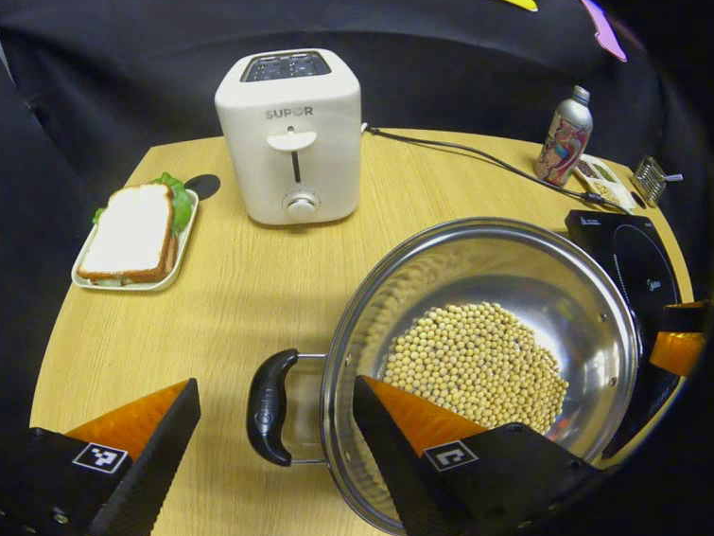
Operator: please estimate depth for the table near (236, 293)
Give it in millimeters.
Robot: Around 248 millimeters.
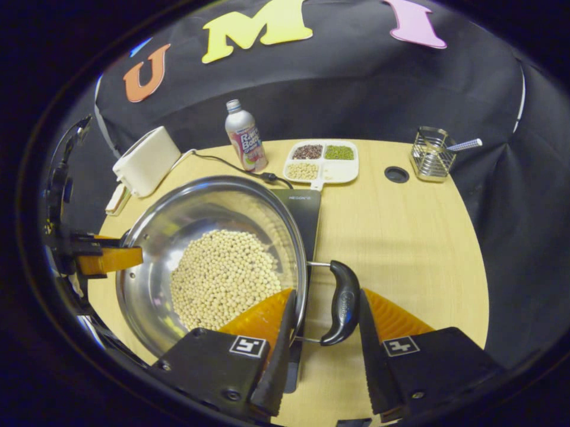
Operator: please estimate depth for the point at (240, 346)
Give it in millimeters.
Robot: Around 65 millimeters.
